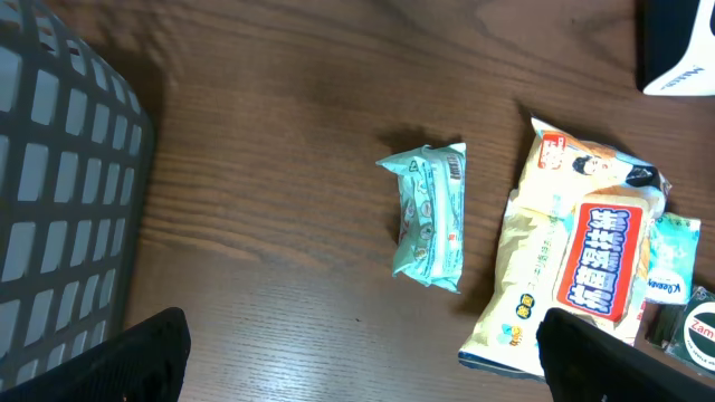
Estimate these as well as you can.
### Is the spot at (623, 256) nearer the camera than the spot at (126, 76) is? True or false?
true

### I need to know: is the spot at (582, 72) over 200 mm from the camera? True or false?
true

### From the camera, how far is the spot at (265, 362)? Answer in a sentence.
The camera is 306 mm from the spot at (265, 362).

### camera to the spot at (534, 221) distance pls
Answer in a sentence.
That's 297 mm.

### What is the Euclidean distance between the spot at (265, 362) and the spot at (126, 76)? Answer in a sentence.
It's about 275 mm.

